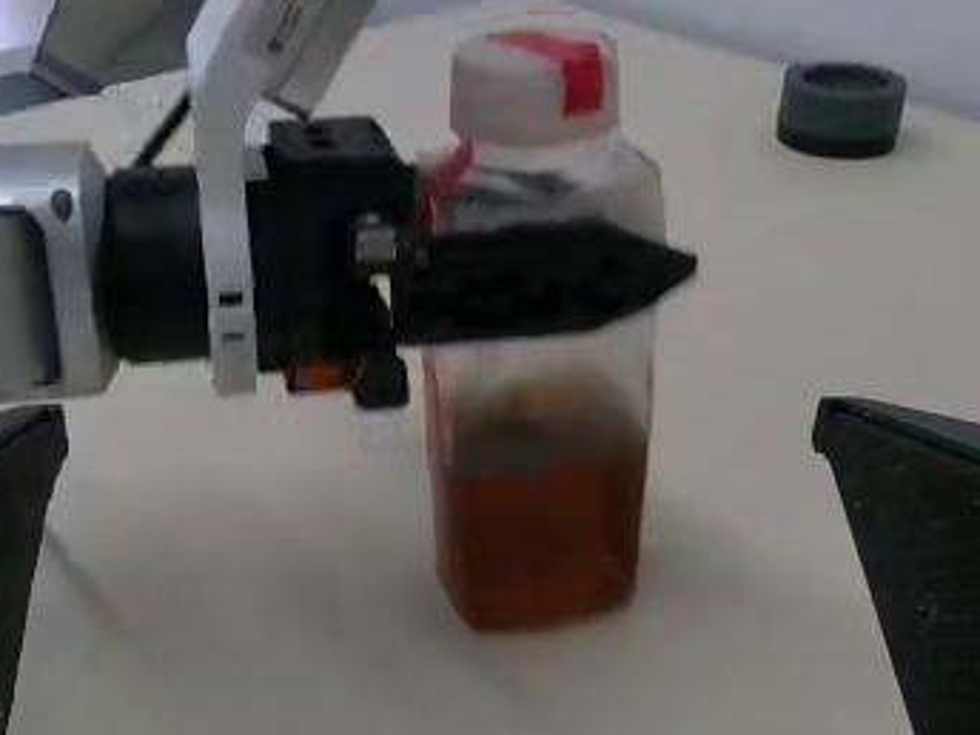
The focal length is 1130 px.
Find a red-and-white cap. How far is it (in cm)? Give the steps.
Location: (531, 89)
Edge pixels: (454, 86), (616, 86)
Apparent size = 616 − 454 = 162 px
Physical size ≈ 3.7 cm
Distance from the camera = focal length × physical size / apparent size = 1130 × 3.7 / 162 = 25.8 cm
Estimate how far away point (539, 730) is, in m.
0.285
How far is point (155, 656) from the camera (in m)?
0.312
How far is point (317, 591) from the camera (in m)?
0.332
